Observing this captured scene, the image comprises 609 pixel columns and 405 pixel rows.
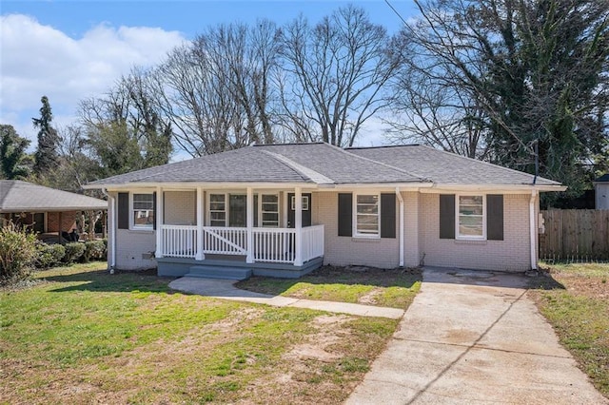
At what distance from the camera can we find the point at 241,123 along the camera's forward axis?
31359 mm

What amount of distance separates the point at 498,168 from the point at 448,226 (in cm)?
270

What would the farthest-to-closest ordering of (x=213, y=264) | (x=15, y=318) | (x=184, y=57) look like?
(x=184, y=57)
(x=213, y=264)
(x=15, y=318)

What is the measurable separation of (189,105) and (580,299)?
2876 centimetres

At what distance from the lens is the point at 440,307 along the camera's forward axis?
8164mm

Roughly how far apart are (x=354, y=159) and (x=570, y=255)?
8.75 metres

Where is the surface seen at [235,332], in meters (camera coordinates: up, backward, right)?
(-2.06, -6.65, -1.10)

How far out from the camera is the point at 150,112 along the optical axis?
33.2 m

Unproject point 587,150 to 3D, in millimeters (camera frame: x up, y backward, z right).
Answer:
(2638, -21312, 14401)

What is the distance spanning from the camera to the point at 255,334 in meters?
6.50

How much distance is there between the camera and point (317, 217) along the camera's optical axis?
1356cm

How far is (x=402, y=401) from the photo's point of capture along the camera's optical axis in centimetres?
429

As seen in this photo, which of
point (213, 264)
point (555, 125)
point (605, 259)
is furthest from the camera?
point (555, 125)

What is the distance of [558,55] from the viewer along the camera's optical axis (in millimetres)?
20875

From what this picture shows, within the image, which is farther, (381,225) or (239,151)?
(239,151)

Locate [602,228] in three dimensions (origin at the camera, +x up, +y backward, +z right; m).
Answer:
(-0.96, -15.30, 10.90)

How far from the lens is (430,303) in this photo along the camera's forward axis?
845 cm

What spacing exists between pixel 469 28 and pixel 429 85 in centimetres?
409

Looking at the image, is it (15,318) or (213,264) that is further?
(213,264)

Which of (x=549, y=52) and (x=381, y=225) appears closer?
(x=381, y=225)

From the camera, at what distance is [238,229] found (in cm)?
1215

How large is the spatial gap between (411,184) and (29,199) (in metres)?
17.5

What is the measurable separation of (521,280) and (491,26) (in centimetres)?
1729
